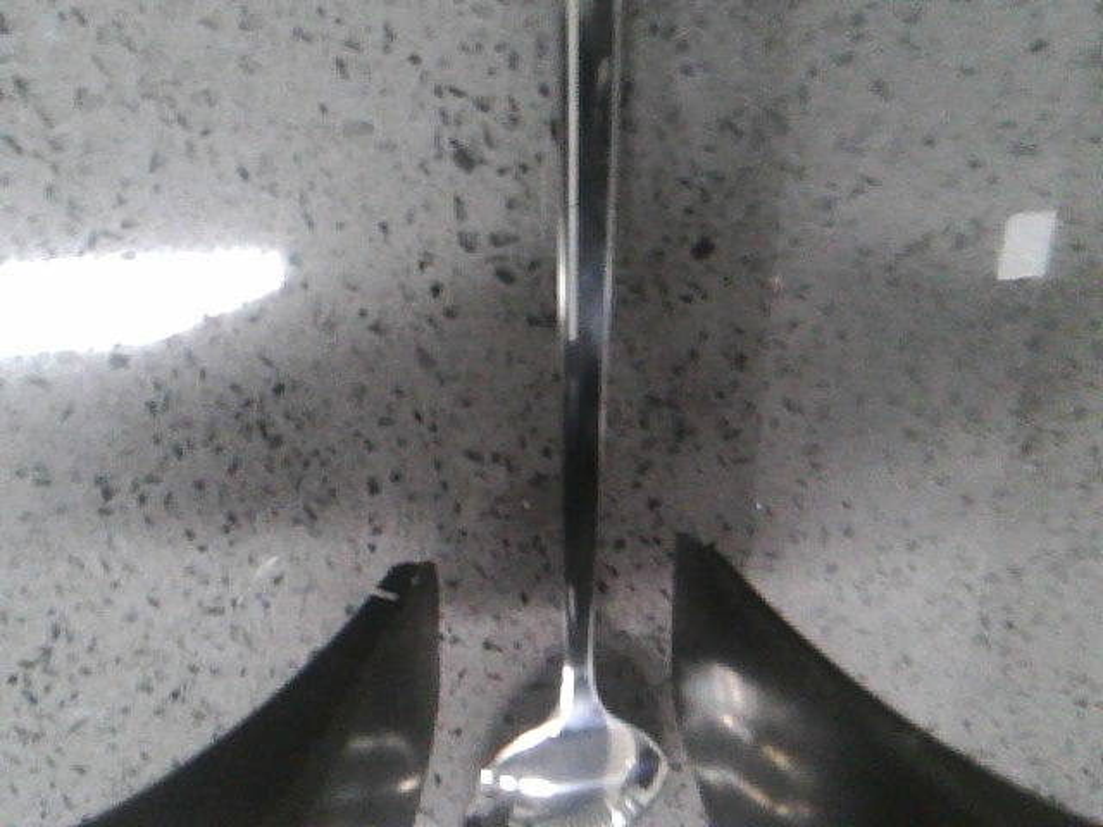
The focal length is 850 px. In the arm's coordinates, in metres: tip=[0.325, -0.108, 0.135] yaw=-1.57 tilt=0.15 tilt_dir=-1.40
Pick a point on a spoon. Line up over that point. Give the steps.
Spoon: pixel (579, 771)
Spot straight below the gripper: (544, 544)
Error right in the picture ~ 0.005 m
Error up in the picture ~ -0.040 m
Picture right, in the arm's axes = (cos(yaw), sin(yaw)) = (cos(-1.57), sin(-1.57)) = (0.001, -1.000)
Picture up, in the arm's axes = (-sin(yaw), cos(yaw)) = (1.000, 0.001)
Move = error right * picture right + error up * picture up = 0.005 * (0.001, -1.000) + (-0.040) * (1.000, 0.001) = (-0.040, -0.005) m
Goal = tip + move = (0.325, -0.108) + (-0.040, -0.005) = (0.285, -0.113) m
Distance to move = sqrt((-0.040)**2 + (-0.005)**2) = 0.040 m
Lined up already (within 0.02 m)? 0.040 >= 0.02, so no
